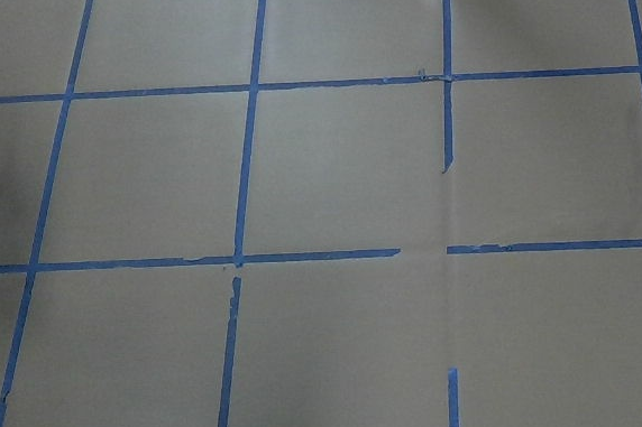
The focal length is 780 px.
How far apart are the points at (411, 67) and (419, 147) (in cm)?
11.7
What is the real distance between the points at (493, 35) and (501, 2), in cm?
6.1
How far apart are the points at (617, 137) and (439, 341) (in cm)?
33.0
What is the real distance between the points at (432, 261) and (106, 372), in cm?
37.2
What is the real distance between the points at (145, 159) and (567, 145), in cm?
51.2
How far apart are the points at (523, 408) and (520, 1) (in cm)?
54.4
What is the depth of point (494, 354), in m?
0.83
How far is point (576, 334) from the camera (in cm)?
83.5
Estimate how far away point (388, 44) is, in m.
1.01
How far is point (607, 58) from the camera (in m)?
0.98
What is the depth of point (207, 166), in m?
0.95
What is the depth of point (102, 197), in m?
0.94
